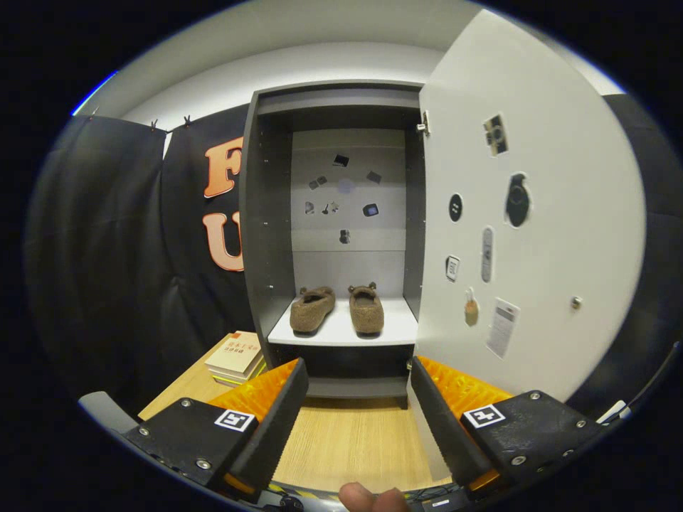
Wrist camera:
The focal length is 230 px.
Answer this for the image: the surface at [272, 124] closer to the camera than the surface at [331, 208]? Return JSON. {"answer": true}
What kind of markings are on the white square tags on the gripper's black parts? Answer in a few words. Black-and-white blocky marker patterns
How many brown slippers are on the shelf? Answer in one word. Two
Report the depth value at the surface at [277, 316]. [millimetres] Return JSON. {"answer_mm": 564}
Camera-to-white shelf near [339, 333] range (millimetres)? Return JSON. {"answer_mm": 501}
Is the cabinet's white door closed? No, the white door is swung open.
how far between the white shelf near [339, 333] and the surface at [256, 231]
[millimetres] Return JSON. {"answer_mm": 313}
